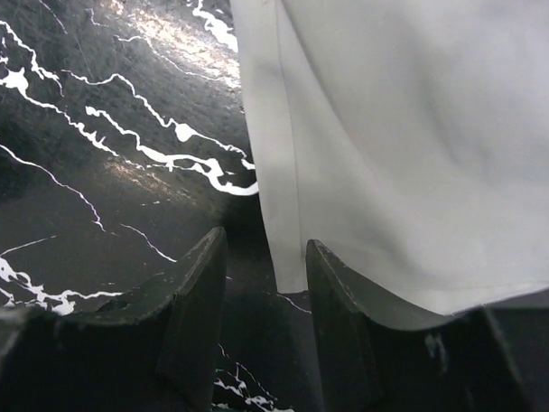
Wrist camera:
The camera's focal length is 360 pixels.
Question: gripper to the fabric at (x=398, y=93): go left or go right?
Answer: Right.

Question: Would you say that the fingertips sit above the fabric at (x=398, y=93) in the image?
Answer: No.

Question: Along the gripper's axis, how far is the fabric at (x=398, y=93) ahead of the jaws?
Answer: Approximately 3.3 cm.

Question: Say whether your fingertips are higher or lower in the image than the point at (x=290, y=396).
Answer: Higher.

